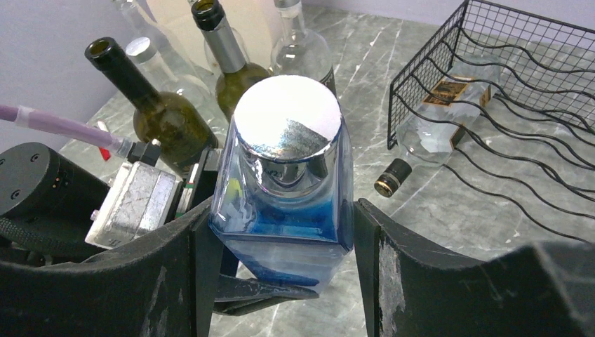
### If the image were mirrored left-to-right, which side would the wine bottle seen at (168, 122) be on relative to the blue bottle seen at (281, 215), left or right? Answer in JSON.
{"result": "right"}

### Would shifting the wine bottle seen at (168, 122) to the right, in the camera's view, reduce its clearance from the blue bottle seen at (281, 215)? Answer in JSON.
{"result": "yes"}

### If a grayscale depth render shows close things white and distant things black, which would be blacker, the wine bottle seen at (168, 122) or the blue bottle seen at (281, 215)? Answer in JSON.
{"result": "the wine bottle"}

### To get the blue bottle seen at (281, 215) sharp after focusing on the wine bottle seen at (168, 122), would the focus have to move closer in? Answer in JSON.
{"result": "yes"}

